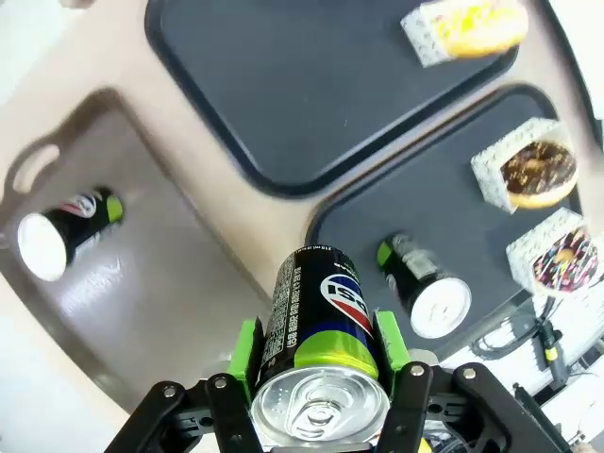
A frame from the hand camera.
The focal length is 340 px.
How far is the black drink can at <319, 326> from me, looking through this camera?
4.7 inches.
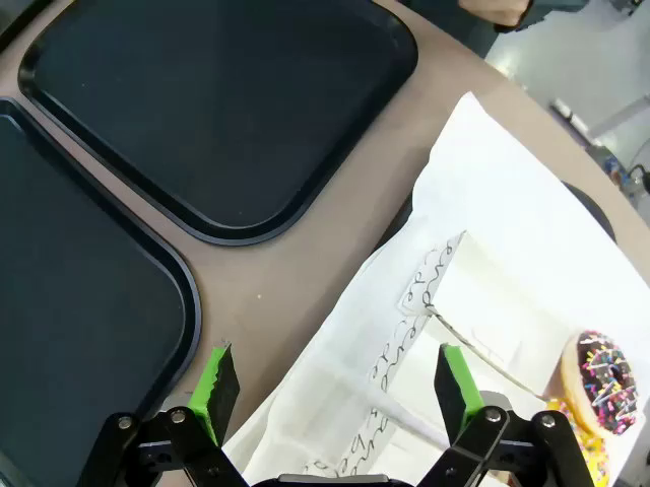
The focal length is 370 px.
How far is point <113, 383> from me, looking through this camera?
6.7 inches.
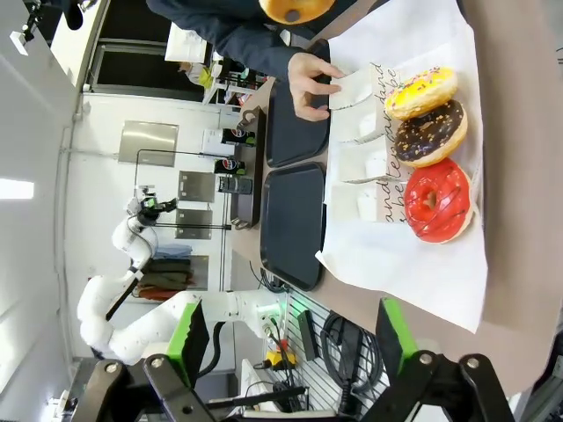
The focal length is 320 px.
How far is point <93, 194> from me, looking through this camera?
128.3 inches.
